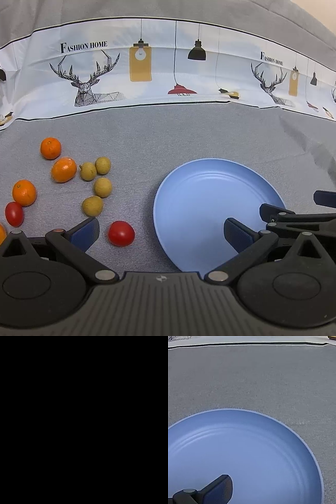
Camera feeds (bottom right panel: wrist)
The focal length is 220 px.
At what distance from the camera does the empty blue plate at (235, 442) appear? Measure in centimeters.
Approx. 27 cm
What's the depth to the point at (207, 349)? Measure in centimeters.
Approx. 42 cm
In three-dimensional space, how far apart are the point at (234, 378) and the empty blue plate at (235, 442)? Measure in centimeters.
Approx. 13 cm
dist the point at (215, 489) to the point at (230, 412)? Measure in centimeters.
Approx. 17 cm
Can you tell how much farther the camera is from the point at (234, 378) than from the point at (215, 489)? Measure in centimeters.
Approx. 25 cm
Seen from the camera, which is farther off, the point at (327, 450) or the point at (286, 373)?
The point at (286, 373)
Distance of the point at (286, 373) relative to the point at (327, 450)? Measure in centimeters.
Approx. 16 cm
